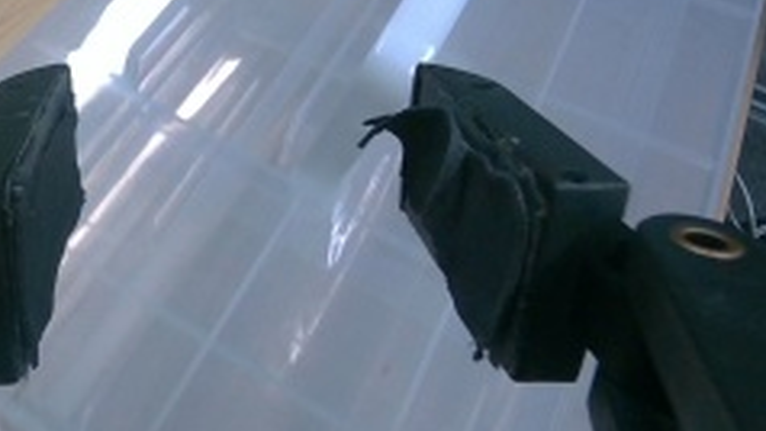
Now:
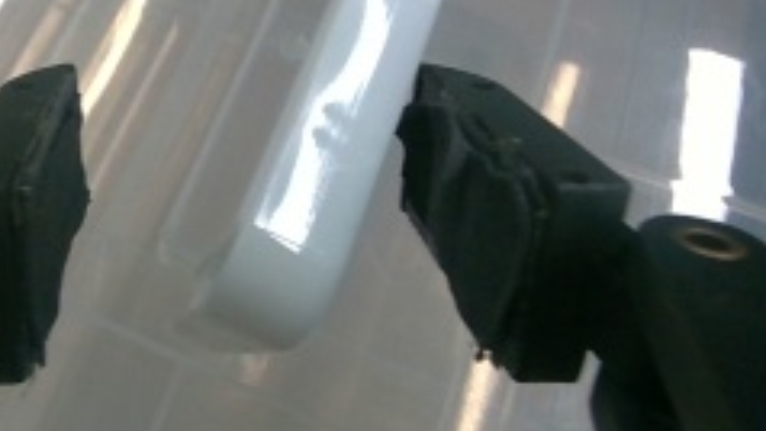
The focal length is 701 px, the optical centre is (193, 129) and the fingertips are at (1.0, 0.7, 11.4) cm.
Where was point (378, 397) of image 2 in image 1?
[383, 396]
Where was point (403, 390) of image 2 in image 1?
[406, 393]
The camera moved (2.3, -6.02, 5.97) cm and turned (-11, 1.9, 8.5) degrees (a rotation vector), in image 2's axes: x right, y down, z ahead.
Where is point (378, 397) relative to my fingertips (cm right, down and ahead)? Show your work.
In image 1: (383, 396)
Lens distortion: small
Corrected for the turn = (383, 396) rotated by (11, -1.9, -8.5) degrees = (375, 223)
Shift in y = 223 - 397 = -174 px
Pixels from centre = 223 - 129 = 94 px
Depth = (focal length * move down - pixels from centre * move ahead) / shift = (701 * (-6.02) - 94 * 5.97) / (-174) = (-4220.02 - 561.18) / (-174) = -4781.2 / (-174) = 27.5 cm
Right of the camera = (x - centre x) * depth / focal length = (378 - 193) * 27.5 / 701 = 7.3 cm
Down from the camera = (y - centre y) * depth / focal length = (397 - 129) * 27.5 / 701 = 10.5 cm
Offset = (right, down, depth) - fingertips = (7.3, 10.5, 27.5) - (1.0, 0.7, 11.4) = (6.3, 9.8, 16.1) cm
Between the fingers? no
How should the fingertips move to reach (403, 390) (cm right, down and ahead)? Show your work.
In image 1: (406, 393)
Lens distortion: small
Corrected for the turn = (406, 393) rotated by (11, -1.9, -8.5) degrees = (396, 217)
Shift in y = 217 - 390 = -173 px
Pixels from centre = 217 - 129 = 88 px
Depth = (focal length * move down - pixels from centre * move ahead) / shift = (701 * (-6.02) - 88 * 5.97) / (-173) = (-4220.02 - 525.36) / (-173) = -4745.38 / (-173) = 27.4 cm
Right of the camera = (x - centre x) * depth / focal length = (403 - 193) * 27.4 / 701 = 8.2 cm
Down from the camera = (y - centre y) * depth / focal length = (390 - 129) * 27.4 / 701 = 10.2 cm
Offset = (right, down, depth) - fingertips = (8.2, 10.2, 27.4) - (1.0, 0.7, 11.4) = (7.2, 9.5, 16.0) cm
Between the fingers? no
